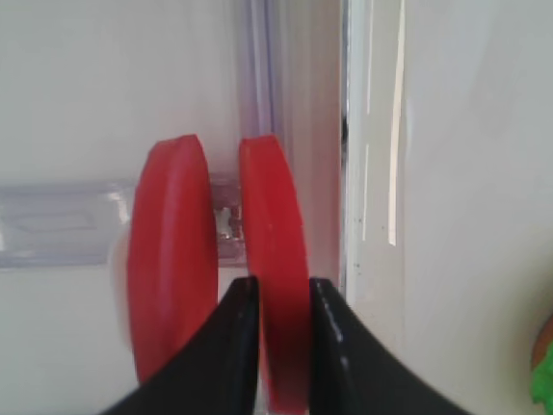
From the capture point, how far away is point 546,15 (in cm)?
15.6

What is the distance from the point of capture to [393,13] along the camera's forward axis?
0.516 ft

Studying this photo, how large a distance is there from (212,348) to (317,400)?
2.9 centimetres

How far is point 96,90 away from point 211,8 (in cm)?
5.0

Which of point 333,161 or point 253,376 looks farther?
point 333,161

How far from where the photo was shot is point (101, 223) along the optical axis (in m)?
0.187

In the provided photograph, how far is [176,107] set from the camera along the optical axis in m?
0.170

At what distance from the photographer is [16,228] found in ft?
0.618

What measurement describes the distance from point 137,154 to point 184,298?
0.262 feet

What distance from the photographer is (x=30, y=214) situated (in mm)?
186

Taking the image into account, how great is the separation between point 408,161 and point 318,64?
0.049 metres

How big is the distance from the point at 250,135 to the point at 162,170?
0.064 meters

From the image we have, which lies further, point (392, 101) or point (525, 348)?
point (525, 348)

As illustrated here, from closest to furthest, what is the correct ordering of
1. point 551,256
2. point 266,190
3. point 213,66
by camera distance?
point 266,190
point 213,66
point 551,256

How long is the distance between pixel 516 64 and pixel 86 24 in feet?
0.487

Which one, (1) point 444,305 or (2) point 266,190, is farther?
(1) point 444,305

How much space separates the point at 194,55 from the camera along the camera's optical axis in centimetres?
16.3

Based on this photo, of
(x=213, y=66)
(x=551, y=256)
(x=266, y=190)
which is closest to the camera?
(x=266, y=190)

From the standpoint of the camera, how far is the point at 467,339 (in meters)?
0.207

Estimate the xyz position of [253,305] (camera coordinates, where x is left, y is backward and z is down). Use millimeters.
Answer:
(5, -102, 21)

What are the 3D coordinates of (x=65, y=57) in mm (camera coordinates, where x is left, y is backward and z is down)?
(73, -164, -52)

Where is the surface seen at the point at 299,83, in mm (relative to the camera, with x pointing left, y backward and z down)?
(-8, -166, -44)

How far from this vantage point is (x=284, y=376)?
0.102 metres
